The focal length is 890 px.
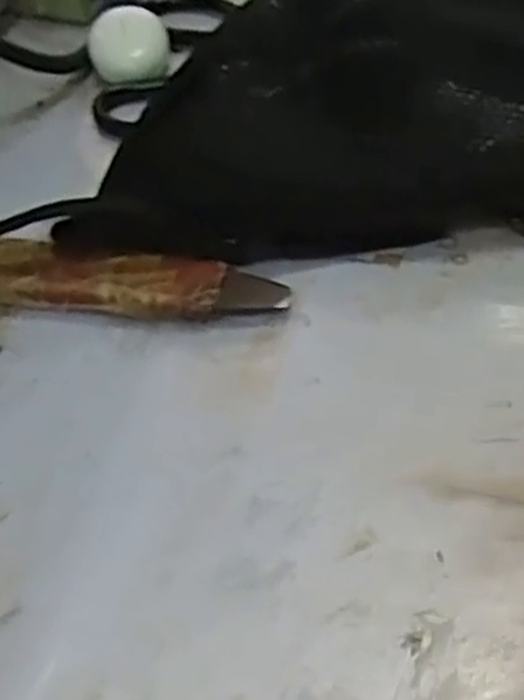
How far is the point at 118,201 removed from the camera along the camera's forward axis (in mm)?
433

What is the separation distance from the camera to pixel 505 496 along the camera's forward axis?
342 millimetres

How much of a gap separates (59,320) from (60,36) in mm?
254

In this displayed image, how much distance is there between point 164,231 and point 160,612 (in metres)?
0.19

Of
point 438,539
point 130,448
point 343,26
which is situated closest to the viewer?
point 438,539

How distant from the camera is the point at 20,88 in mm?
564

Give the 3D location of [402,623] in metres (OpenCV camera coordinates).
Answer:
(0.051, 0.098, 0.315)

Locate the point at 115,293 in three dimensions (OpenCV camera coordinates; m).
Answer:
(-0.067, -0.026, 0.417)

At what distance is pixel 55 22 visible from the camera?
613 mm

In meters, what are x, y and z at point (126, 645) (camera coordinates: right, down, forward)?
(-0.048, 0.106, 0.323)

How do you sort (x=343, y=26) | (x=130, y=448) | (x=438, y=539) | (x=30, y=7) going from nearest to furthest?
1. (x=438, y=539)
2. (x=130, y=448)
3. (x=343, y=26)
4. (x=30, y=7)

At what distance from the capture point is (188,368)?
15.84 inches

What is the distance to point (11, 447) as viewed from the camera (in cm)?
38.7

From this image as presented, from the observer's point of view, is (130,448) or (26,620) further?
(130,448)

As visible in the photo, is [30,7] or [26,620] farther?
[30,7]

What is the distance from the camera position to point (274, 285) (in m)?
0.42

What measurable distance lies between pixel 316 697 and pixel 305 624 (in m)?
0.03

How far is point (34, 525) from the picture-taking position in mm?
362

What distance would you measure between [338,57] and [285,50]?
2.6cm

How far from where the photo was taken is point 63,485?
373 millimetres

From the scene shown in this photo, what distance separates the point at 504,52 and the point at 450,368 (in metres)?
0.15
